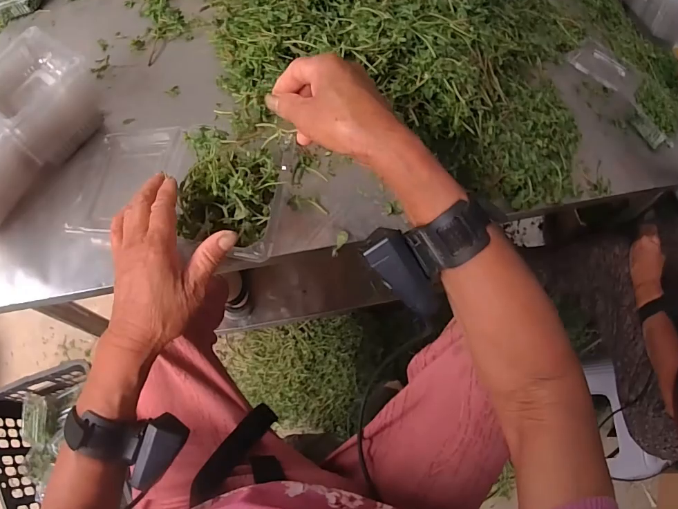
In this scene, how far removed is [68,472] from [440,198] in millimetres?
348

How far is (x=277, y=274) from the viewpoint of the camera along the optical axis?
1.028m

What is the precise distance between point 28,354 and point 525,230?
157.4 cm

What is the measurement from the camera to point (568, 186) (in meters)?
0.485

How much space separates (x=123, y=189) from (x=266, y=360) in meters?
0.785

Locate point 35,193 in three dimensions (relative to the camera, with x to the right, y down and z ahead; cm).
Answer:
(-35.3, -7.7, 40.5)

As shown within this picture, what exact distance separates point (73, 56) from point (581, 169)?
623mm

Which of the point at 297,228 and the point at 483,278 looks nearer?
the point at 483,278

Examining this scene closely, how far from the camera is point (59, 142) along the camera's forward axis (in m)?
0.390

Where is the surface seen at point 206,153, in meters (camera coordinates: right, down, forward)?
(-0.127, -0.101, 0.394)

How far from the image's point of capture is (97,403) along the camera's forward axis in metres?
0.274

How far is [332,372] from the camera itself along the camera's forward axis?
3.561 ft

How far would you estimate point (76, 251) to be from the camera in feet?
1.265

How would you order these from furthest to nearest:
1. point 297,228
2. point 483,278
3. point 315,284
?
point 315,284 > point 297,228 > point 483,278

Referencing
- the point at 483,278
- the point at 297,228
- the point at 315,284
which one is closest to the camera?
the point at 483,278

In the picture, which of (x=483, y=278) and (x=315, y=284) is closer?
(x=483, y=278)

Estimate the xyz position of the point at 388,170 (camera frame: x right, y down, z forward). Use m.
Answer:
(0.035, -0.056, 0.280)

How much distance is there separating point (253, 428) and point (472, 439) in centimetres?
26.6

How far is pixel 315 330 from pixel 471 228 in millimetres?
911

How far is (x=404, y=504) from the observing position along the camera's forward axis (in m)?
0.380

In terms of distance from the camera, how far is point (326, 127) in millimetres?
285

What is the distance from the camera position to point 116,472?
0.279m
